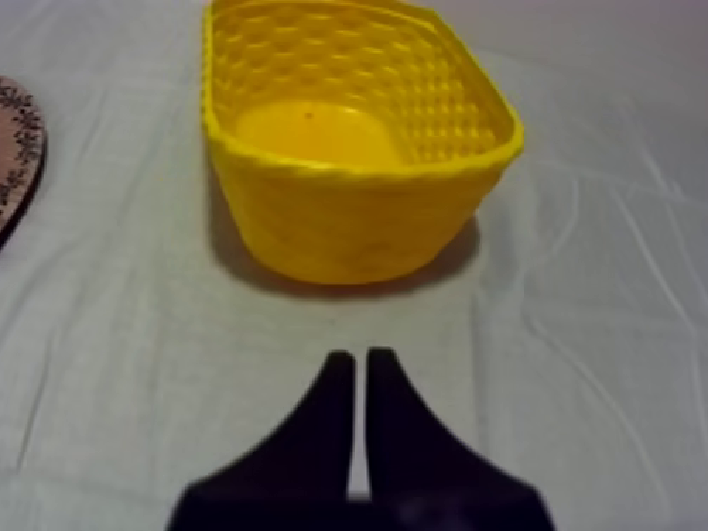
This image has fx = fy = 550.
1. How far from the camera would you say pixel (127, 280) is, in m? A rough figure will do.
Roughly 0.30 m.
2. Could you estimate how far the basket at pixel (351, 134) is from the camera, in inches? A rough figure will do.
Roughly 17 in.
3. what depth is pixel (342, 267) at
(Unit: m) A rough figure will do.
Roughly 0.30 m.
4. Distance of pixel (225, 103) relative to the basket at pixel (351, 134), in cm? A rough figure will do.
Roughly 10 cm.
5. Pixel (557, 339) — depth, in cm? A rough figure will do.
Roughly 33 cm.
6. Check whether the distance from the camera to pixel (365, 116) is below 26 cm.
No.
